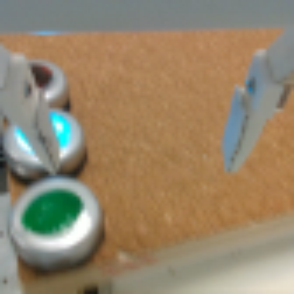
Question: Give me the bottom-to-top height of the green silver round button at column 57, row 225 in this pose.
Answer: 3.7 centimetres

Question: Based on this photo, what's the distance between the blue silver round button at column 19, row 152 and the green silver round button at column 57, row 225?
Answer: 7.7 centimetres

